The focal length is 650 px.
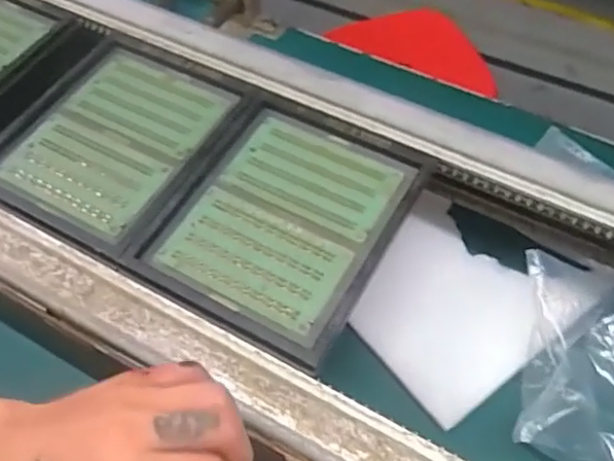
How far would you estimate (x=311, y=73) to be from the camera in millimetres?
611

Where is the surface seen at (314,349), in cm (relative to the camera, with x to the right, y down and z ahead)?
(0.5, 8.7, 47.1)

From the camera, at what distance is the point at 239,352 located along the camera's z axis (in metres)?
0.464

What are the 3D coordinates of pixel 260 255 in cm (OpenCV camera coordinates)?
(-3.7, 2.0, 51.9)

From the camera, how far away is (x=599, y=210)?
0.536 metres

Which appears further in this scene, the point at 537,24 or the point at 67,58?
the point at 537,24

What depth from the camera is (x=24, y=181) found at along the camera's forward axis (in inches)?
21.76

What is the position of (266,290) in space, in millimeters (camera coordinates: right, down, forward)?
(-31, 47, 501)

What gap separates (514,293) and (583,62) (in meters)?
1.269

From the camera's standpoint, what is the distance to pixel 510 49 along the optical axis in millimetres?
1690

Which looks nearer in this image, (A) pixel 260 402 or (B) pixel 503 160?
(A) pixel 260 402

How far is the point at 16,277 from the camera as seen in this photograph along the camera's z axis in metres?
0.492

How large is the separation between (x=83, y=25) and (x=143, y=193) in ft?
0.778

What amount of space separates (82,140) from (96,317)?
0.187 meters

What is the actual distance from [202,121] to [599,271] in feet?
1.284

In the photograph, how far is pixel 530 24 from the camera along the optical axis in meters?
1.699

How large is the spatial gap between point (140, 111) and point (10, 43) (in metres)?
0.164

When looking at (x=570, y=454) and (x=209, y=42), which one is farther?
(x=209, y=42)

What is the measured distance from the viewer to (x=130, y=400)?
0.330 m

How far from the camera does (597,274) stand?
23.84 inches

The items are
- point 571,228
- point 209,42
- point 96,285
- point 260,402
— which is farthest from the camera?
point 209,42

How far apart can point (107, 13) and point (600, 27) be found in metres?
1.422

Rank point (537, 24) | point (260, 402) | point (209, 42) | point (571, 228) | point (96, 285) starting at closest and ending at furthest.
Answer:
point (260, 402) → point (96, 285) → point (571, 228) → point (209, 42) → point (537, 24)
